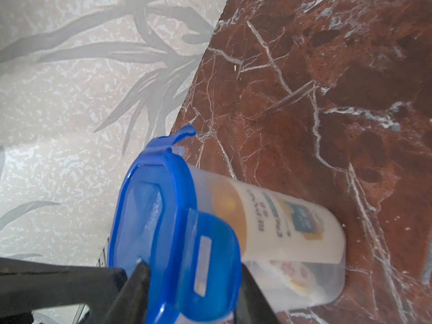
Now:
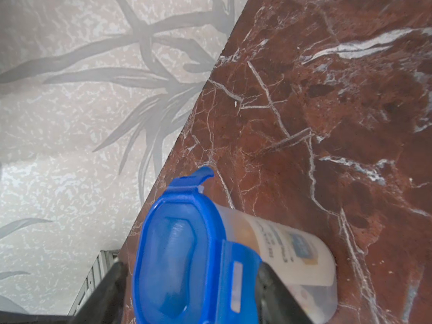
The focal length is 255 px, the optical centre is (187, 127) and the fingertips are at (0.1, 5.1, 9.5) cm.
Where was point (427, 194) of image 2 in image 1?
out of view
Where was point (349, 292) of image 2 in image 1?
[359, 254]
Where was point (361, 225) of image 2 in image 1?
[372, 180]
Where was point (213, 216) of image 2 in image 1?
[184, 178]
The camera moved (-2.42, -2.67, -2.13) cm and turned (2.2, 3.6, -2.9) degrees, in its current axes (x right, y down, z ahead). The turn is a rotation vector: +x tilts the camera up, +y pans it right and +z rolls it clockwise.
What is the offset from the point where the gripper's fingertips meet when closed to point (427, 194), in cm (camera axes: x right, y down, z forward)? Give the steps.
In image 1: out of view, so can't triangulate
Depth ≈ 18.1 cm
Right of the camera ≈ 17.1 cm
Down from the camera ≈ 4.5 cm
Offset = (right, down, depth) − fingertips = (17.1, 4.5, 18.1) − (0.1, 5.1, 9.5) = (17.0, -0.6, 8.6) cm
Between the fingers? no
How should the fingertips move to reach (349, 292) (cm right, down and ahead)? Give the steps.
In image 1: (359, 254)
Lens distortion: small, but non-square pixels can throw off triangulation
Depth ≈ 19.8 cm
Right of the camera ≈ 12.7 cm
Down from the camera ≈ 12.0 cm
Offset = (right, down, depth) − fingertips = (12.7, 12.0, 19.8) − (0.1, 5.1, 9.5) = (12.6, 6.9, 10.3) cm
Between the fingers? no
